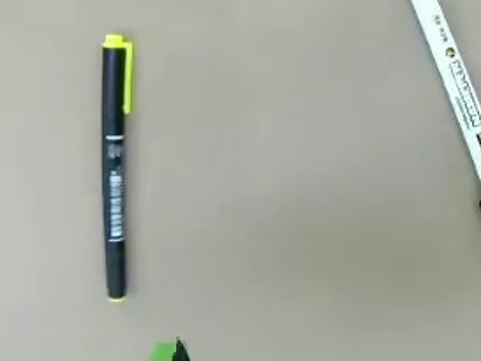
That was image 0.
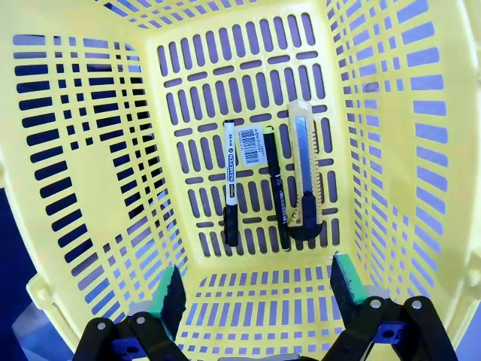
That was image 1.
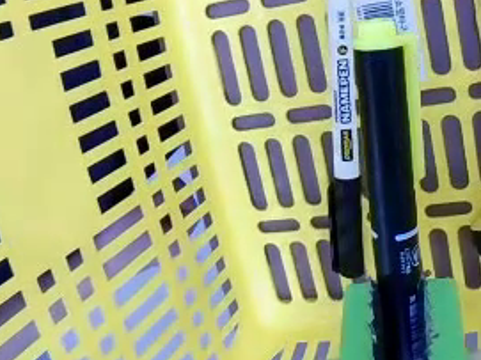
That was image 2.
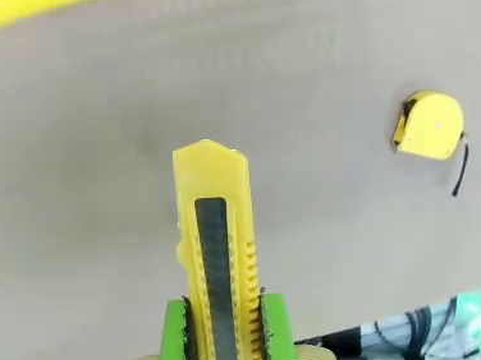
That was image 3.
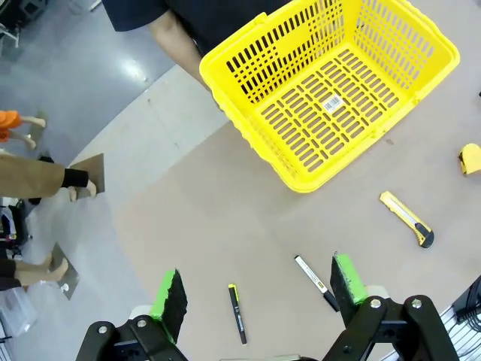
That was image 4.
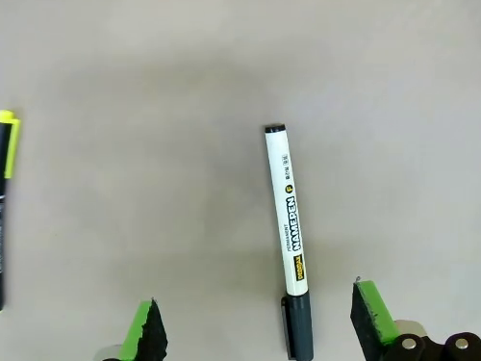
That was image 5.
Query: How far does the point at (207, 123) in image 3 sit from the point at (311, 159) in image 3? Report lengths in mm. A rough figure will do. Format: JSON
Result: {"result_mm": 101}
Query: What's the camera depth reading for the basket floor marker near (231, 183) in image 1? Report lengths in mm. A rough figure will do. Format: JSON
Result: {"result_mm": 284}
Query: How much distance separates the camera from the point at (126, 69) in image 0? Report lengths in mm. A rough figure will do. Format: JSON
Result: {"result_mm": 301}
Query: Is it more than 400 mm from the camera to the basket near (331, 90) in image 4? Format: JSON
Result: {"result": true}
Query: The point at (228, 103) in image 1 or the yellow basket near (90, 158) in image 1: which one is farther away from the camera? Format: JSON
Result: {"result": "point at (228, 103) in image 1"}
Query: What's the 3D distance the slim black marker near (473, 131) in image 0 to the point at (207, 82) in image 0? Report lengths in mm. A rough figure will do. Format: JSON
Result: {"result_mm": 123}
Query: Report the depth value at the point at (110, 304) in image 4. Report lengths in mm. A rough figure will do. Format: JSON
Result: {"result_mm": 1615}
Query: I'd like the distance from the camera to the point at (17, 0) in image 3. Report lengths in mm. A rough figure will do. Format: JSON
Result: {"result_mm": 163}
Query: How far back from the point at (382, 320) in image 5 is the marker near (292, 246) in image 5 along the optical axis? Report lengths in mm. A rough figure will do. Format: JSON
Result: {"result_mm": 75}
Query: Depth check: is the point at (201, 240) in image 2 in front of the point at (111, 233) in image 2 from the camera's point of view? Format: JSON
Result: {"result": false}
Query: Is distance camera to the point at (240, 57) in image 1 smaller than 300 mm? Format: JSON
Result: {"result": true}
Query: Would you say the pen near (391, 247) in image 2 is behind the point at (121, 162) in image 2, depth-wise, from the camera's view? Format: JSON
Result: {"result": false}
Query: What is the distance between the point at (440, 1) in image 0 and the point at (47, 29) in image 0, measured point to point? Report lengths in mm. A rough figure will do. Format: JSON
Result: {"result_mm": 197}
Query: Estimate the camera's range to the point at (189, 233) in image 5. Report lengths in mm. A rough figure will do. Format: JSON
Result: {"result_mm": 184}
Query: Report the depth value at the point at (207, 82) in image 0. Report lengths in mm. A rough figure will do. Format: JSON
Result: {"result_mm": 294}
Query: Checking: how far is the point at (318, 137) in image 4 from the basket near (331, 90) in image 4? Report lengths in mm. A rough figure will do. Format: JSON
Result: {"result_mm": 108}
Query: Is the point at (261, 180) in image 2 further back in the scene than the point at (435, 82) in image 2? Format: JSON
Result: {"result": true}
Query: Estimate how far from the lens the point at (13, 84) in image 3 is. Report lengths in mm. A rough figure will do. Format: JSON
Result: {"result_mm": 356}
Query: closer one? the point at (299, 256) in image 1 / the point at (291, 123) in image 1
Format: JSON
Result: {"result": "point at (291, 123) in image 1"}
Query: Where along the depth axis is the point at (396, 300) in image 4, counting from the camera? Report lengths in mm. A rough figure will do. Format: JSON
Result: {"result_mm": 445}
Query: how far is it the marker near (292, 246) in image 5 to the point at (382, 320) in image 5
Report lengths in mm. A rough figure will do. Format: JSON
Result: {"result_mm": 79}
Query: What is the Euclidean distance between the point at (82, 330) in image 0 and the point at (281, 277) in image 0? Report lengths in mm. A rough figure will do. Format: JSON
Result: {"result_mm": 128}
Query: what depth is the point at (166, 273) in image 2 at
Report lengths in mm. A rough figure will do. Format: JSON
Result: {"result_mm": 286}
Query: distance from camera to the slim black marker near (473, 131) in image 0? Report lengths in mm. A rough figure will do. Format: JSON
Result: {"result_mm": 258}
